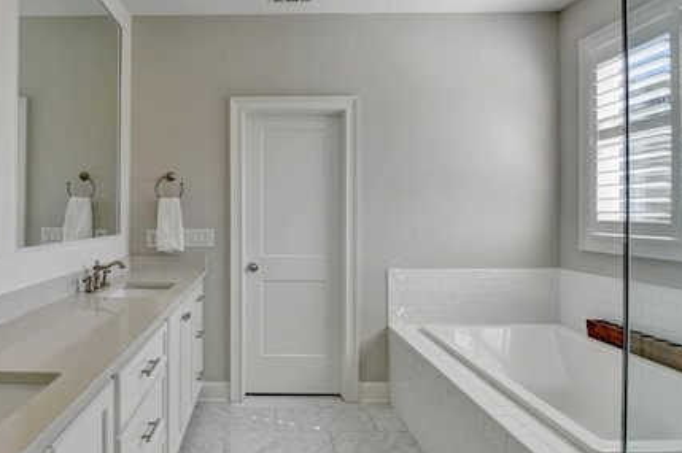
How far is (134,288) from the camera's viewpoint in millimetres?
2538

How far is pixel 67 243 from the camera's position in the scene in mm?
2051

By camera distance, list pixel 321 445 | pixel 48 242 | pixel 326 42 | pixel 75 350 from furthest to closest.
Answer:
pixel 326 42 → pixel 321 445 → pixel 48 242 → pixel 75 350

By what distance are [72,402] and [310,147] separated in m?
2.53

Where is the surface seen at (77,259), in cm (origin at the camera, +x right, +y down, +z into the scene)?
(-133, 17, 215)

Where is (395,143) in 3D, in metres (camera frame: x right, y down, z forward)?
(0.36, -0.58, 3.23)

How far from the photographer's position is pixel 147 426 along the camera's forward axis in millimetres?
1565

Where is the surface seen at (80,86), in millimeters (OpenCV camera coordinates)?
(-1330, -714, 2154)

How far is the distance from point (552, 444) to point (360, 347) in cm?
165

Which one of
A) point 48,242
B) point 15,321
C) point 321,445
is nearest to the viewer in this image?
point 15,321

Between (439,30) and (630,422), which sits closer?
(630,422)

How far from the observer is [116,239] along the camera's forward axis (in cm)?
276

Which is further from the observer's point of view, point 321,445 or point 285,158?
point 285,158

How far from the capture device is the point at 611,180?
303 centimetres

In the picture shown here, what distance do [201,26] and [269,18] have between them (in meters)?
0.48

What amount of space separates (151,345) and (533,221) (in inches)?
107

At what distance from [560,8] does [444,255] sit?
184 cm

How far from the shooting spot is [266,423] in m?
2.82

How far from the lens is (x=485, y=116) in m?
3.30

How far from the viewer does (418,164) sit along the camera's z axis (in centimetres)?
325

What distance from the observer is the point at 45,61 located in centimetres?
181

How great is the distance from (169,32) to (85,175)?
1.32 metres

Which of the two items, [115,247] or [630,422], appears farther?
[115,247]
